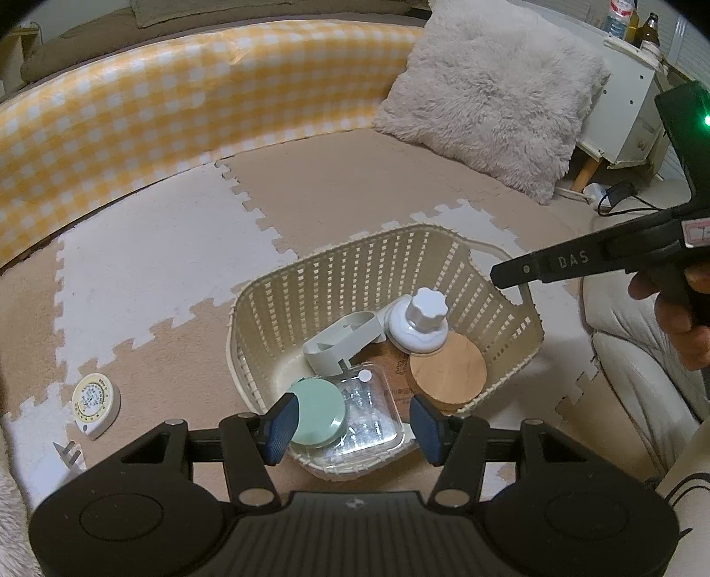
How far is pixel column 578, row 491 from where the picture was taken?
roughly 53 millimeters
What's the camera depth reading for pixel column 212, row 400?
roughly 253 millimeters
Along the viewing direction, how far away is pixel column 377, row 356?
roughly 271 millimeters
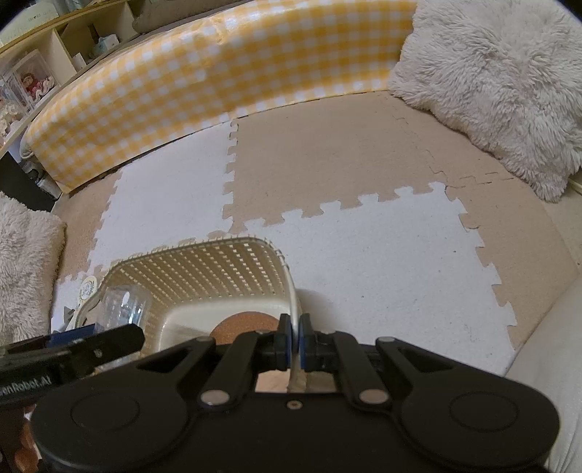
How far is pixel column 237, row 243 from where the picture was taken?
roughly 185 millimeters
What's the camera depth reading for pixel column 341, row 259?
roughly 282 millimeters
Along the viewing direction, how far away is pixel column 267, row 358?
roughly 89 millimeters
